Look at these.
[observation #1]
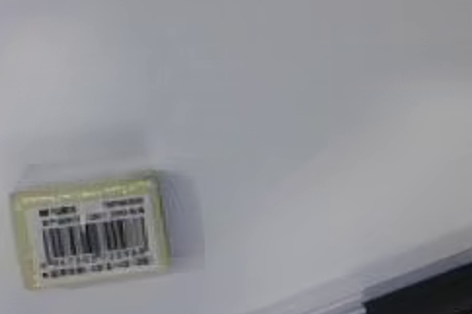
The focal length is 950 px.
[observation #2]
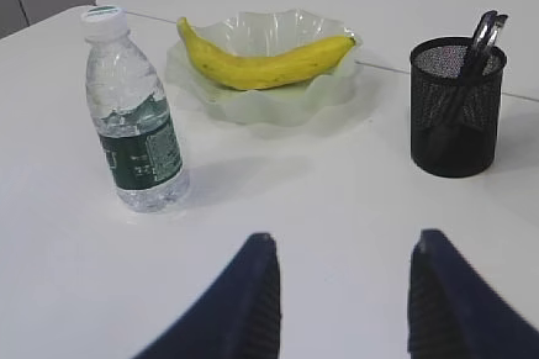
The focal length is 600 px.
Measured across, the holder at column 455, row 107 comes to 0.075m.
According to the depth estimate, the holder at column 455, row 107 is 0.508m from the camera.
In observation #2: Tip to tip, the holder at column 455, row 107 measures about 0.129m.
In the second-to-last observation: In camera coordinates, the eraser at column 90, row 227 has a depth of 0.212m.
